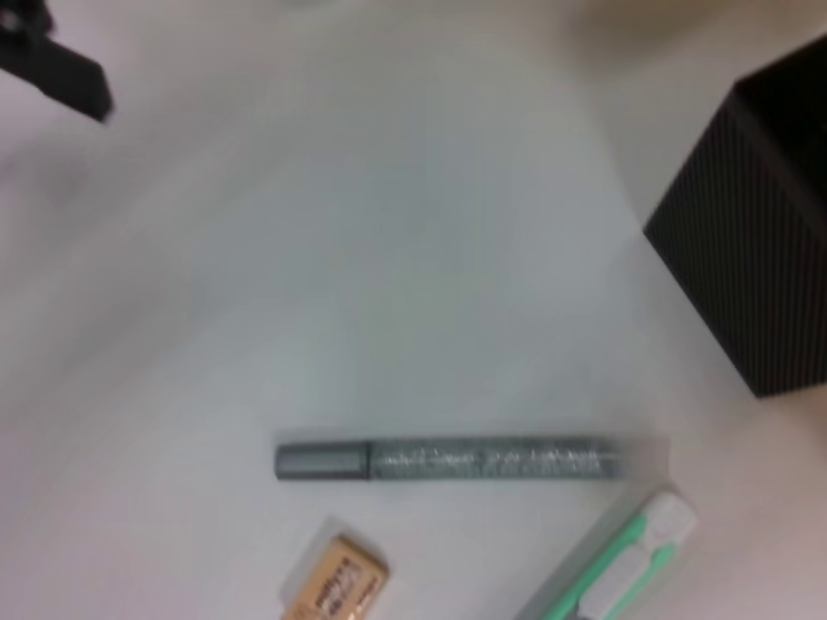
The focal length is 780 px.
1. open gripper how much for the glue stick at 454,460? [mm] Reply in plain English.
The span of the glue stick at 454,460 from edge to edge is 14 millimeters.
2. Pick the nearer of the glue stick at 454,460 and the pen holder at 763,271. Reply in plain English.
In the depth comparison of the glue stick at 454,460 and the pen holder at 763,271, the closer one is the pen holder.
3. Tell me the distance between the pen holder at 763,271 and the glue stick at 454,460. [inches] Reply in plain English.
As the crow flies, the pen holder at 763,271 to the glue stick at 454,460 is 4.4 inches.
